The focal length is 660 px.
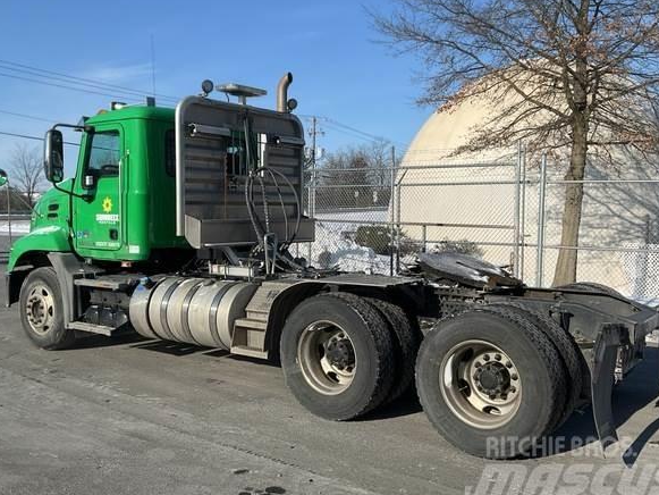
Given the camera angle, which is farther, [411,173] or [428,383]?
[411,173]

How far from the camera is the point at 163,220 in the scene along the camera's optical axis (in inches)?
294

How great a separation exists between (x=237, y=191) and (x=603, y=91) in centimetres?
812

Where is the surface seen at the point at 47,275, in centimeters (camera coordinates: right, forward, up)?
(-348, 817, -34)

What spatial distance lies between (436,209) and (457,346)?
1620 centimetres

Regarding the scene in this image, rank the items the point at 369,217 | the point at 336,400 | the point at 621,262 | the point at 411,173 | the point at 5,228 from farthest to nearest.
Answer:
the point at 5,228 → the point at 411,173 → the point at 369,217 → the point at 621,262 → the point at 336,400

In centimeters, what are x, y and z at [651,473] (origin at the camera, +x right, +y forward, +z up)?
(214, 438, -151)

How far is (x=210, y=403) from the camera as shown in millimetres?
6002

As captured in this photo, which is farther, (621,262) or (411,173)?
(411,173)

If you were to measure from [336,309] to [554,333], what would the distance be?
1762 millimetres

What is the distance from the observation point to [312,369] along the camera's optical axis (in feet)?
19.0

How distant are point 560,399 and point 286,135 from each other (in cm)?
499

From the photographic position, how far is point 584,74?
11.3 metres

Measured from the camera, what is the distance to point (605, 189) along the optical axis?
1662cm

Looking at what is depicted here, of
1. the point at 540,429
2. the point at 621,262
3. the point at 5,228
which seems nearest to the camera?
the point at 540,429

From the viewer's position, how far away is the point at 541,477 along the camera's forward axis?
4.33 metres

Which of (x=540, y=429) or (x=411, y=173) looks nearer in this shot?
(x=540, y=429)

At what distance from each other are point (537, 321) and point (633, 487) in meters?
1.21

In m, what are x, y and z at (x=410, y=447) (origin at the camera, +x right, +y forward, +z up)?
(0.59, 4.86, -1.47)

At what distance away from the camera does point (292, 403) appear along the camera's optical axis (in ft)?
19.7

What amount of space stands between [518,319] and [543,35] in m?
7.88

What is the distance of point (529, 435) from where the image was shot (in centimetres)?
451

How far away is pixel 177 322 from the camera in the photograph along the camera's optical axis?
22.8 ft
